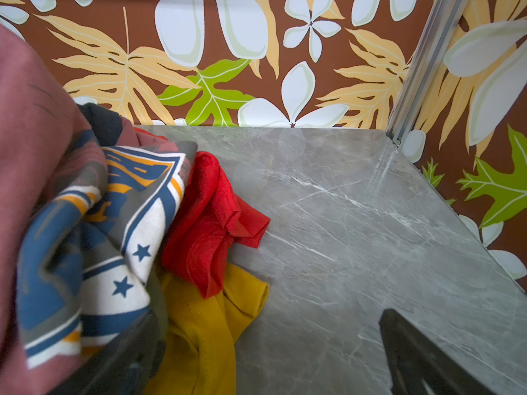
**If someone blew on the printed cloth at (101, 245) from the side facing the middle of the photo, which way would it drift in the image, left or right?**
left

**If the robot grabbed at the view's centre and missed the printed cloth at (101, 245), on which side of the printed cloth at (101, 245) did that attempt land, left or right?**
right

